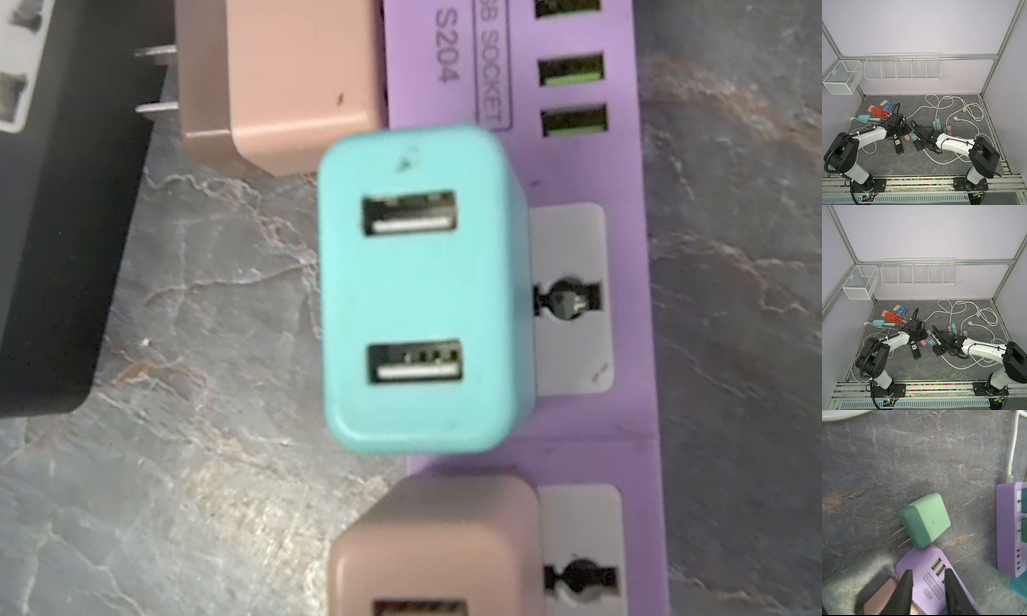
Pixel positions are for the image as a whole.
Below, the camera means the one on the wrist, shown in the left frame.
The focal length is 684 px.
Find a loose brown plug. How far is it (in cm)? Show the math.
Location: (287, 60)
Edges: (178, 69), (381, 58)
Size in the image = √((381 − 178)² + (69 − 58)²) = 203 px
True size ≈ 4.5 cm
Depth = focal length × true size ÷ size in the image = 684 × 4.5 ÷ 203 = 15.2 cm
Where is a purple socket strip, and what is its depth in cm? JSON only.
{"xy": [440, 50], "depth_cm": 13.6}
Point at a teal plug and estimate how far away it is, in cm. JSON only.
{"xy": [416, 293], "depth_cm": 8.9}
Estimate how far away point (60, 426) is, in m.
0.180
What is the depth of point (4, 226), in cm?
15.0
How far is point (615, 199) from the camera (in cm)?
13.0
